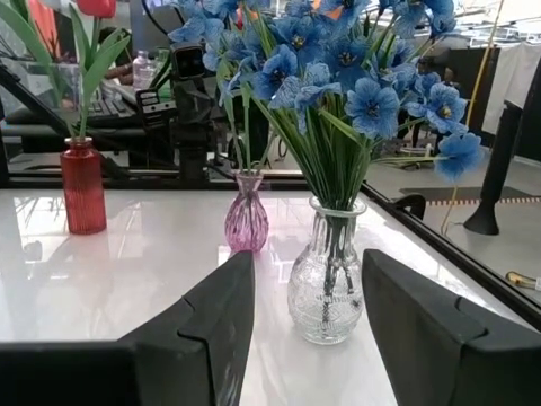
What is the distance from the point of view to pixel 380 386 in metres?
0.294

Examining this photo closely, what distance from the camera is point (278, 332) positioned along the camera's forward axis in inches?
13.65

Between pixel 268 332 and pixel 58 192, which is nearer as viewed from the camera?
pixel 268 332

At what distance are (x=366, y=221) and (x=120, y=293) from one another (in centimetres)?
40.4

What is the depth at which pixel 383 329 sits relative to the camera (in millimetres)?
90

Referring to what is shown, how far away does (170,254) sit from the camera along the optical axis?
46.6 cm

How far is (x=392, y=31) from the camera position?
9.23 inches

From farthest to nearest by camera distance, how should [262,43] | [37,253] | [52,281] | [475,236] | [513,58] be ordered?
[513,58] → [475,236] → [37,253] → [52,281] → [262,43]

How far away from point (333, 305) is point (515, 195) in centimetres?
382.7

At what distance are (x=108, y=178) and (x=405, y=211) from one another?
0.571 metres

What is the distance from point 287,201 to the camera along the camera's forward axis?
68.4 cm

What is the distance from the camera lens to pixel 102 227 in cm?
53.2

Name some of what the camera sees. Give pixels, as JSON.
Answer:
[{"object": "clear vase", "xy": [328, 271]}]

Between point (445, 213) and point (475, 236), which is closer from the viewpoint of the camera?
point (475, 236)

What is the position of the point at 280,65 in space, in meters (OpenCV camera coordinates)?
(0.006, -0.081, 0.215)

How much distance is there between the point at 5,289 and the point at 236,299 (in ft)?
1.317

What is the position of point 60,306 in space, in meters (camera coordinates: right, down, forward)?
(-0.206, 0.101, 0.355)

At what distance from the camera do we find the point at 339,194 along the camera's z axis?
0.291m
